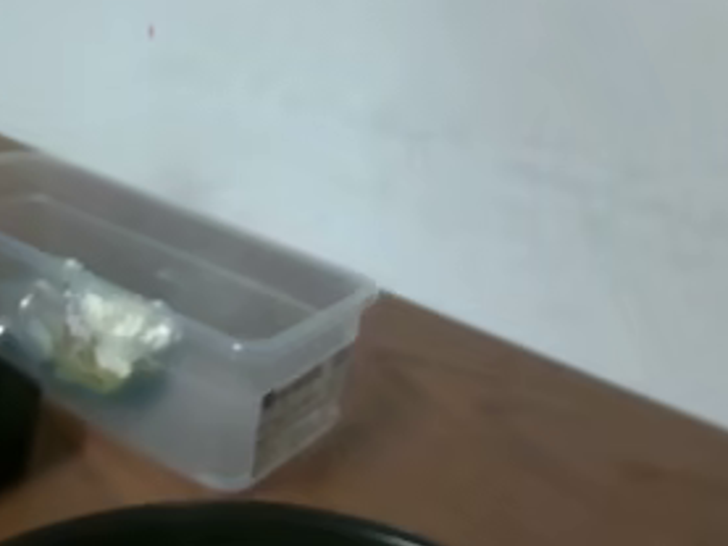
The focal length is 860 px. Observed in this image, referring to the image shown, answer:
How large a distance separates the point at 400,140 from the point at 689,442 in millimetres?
320

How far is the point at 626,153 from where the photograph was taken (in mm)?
612

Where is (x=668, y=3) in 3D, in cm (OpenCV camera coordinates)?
(20.5, -18.2, 57.4)

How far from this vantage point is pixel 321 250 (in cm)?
78.0

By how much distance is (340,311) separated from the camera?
1.539 feet

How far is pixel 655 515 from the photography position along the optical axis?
0.512 m

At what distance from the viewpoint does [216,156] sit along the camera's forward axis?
2.694 feet

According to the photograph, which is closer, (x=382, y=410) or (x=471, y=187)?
(x=382, y=410)

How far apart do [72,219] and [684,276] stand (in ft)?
1.481

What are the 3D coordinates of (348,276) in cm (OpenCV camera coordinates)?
(-1.0, 0.2, 51.6)

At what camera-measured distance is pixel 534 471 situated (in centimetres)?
53.5

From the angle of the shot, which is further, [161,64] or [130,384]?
[161,64]

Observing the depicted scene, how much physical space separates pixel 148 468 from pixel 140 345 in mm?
74

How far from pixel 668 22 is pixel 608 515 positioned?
32.7 centimetres

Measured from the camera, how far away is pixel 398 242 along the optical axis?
0.734 m

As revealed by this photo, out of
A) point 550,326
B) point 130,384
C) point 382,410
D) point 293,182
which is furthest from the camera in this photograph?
point 293,182

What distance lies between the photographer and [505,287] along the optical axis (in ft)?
2.263

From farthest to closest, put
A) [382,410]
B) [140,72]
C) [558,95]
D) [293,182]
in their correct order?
[140,72] → [293,182] → [558,95] → [382,410]

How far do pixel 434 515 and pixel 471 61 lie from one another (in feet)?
1.155

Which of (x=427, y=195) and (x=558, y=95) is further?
(x=427, y=195)

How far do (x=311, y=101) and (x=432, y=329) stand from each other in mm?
228

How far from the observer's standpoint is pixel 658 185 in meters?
0.605

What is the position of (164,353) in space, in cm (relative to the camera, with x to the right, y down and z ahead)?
(-10.4, 4.2, 44.5)
